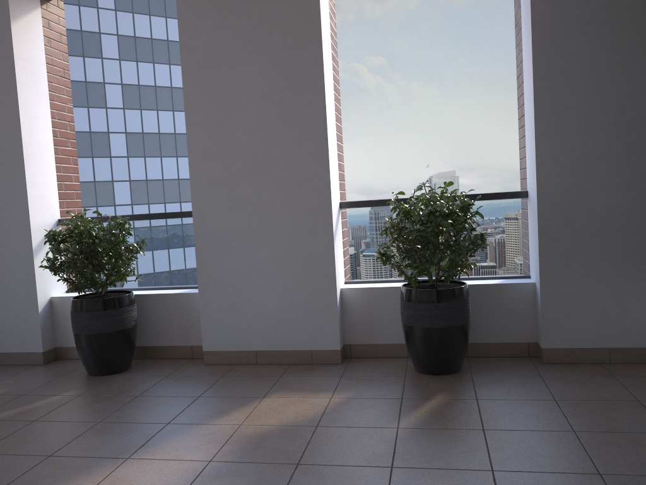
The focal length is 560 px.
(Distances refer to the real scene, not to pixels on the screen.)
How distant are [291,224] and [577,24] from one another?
2.16 m

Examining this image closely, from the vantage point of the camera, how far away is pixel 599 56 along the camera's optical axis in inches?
132

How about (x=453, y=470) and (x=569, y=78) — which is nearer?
(x=453, y=470)

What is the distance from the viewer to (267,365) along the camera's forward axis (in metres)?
3.90

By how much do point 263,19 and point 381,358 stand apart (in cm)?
243

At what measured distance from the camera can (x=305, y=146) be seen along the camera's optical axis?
3.74 metres

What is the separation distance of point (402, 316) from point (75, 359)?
2.62 metres

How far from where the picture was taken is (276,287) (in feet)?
12.7

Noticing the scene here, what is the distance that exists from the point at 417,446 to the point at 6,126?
3691 mm

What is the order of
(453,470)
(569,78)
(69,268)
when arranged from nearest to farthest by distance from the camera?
1. (453,470)
2. (569,78)
3. (69,268)

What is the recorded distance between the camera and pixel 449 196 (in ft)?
11.1

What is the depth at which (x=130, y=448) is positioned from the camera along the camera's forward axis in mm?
2661

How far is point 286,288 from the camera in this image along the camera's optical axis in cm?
385

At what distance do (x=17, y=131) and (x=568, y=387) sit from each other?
411 cm

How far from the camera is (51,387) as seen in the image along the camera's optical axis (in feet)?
12.1

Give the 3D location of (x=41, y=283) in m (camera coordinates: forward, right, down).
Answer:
(4.29, -2.15, 0.31)

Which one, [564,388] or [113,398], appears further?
[113,398]

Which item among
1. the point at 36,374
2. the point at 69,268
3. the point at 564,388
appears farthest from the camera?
the point at 36,374

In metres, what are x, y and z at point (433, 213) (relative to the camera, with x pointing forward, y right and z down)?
(3.17, 0.63, -0.16)

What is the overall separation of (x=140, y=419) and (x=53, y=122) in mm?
2699

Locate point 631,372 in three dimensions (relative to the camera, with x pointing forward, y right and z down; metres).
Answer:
(3.29, 1.81, 0.77)

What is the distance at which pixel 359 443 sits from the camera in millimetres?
2558

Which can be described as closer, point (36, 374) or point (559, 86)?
point (559, 86)
